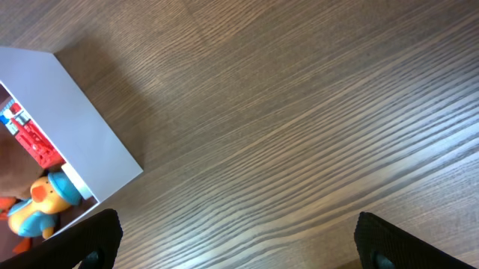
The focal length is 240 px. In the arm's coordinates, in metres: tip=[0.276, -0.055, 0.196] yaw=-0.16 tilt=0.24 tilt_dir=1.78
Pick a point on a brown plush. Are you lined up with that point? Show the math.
Brown plush: pixel (20, 169)
Where the gripper would land: (252, 127)
Error right in the picture ≈ -0.279 m
Error up in the picture ≈ -0.050 m
Picture right, in the arm's axes = (cos(yaw), sin(yaw)) = (cos(-0.16), sin(-0.16)) = (0.987, -0.159)
Picture up, in the arm's axes = (-sin(yaw), cos(yaw)) = (0.159, 0.987)
Move = error right × picture right + error up × picture up = -0.279 × (0.987, -0.159) + (-0.050) × (0.159, 0.987) = (-0.283, -0.005) m
Target = tip + move = (0.276, -0.055) + (-0.283, -0.005) = (-0.007, -0.060) m
Distance to move = √((-0.283)² + (-0.005)²) = 0.283 m
Lined up (within 0.02 m)? 0.283 ≥ 0.02, so no
